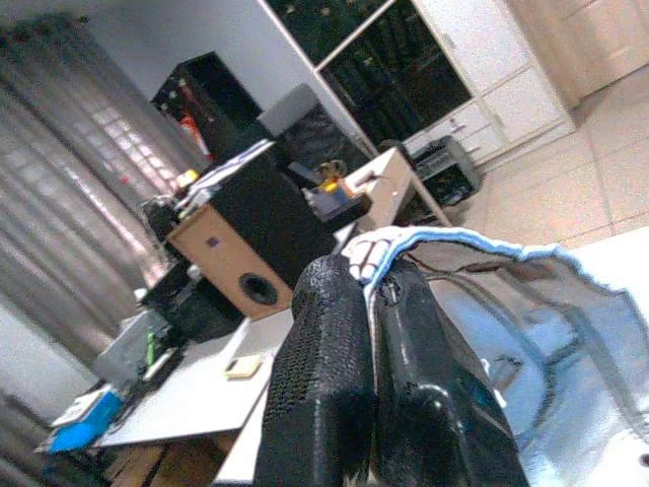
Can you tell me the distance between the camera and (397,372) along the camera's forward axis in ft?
0.199

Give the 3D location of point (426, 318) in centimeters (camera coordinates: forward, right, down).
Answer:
(6.9, 1.7, 1.2)

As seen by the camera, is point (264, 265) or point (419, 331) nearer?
point (419, 331)

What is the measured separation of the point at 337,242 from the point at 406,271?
1071mm

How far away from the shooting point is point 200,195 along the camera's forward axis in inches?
39.30

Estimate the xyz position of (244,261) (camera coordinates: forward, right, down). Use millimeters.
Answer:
(1001, -200, 40)

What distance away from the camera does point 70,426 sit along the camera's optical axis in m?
1.215

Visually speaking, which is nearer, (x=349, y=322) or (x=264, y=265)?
(x=349, y=322)

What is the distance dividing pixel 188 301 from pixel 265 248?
0.335 meters

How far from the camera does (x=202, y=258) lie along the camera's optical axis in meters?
1.051

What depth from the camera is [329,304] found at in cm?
7.3

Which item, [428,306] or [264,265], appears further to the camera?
[264,265]

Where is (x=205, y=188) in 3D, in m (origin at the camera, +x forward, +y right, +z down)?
(0.988, -0.293, -0.136)

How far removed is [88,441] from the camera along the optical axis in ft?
3.936

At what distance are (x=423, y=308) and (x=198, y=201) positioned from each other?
1.002m

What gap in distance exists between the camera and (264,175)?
1038 mm

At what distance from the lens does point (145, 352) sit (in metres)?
1.364

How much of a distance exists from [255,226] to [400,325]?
0.935 m

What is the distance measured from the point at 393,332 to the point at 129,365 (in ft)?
4.813

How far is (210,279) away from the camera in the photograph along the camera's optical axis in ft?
3.576

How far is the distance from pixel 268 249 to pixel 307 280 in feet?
3.006
